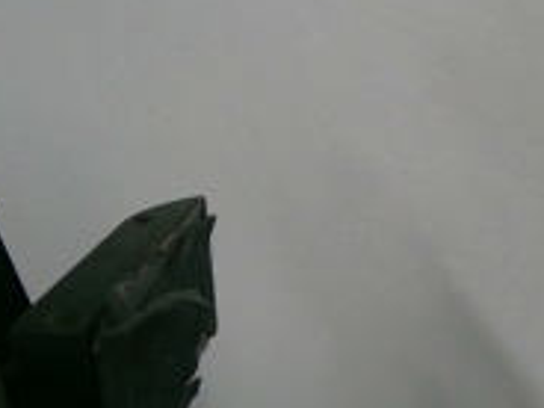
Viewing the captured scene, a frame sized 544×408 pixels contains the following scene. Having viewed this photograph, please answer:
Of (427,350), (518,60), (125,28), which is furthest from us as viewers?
(125,28)

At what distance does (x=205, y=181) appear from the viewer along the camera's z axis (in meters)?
0.180

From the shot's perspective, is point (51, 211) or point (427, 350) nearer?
point (427, 350)

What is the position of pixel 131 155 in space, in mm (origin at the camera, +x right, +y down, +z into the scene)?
(-37, -13, 187)

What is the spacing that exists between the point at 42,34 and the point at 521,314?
0.162 metres

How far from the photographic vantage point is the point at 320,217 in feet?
0.562

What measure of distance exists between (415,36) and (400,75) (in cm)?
1.4

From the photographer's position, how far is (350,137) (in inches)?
7.04

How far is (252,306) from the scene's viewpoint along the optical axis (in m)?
0.165

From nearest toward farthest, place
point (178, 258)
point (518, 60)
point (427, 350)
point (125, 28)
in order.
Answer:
point (178, 258), point (427, 350), point (518, 60), point (125, 28)

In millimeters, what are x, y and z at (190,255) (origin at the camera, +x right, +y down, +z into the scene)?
(-11, 7, 97)

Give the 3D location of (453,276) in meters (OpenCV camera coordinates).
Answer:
(0.046, 0.019, 0.159)

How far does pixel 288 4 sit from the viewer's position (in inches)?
7.86

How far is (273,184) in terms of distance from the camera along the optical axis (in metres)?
0.177

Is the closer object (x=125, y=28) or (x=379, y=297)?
(x=379, y=297)

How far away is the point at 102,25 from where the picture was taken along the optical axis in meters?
0.207

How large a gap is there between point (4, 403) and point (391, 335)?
10.4 cm

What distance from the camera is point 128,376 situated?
76mm

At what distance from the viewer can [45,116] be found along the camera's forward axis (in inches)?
7.74

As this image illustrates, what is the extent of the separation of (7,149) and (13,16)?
0.047 meters

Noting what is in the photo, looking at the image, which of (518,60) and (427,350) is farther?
(518,60)

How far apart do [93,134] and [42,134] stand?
14mm

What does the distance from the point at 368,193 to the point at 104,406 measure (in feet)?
0.368
